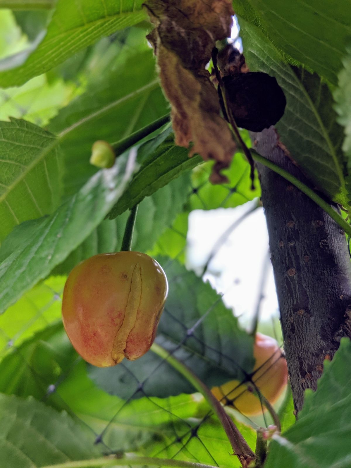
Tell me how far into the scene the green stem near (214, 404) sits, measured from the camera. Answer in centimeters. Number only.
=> 18.5
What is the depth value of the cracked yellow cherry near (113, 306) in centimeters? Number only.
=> 16.1
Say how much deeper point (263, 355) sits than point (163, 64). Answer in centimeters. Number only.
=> 9.9
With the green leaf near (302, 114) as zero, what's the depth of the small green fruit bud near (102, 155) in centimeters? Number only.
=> -3.4
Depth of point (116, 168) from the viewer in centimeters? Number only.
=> 12.7
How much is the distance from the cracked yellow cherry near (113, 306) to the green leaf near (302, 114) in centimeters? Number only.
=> 5.9
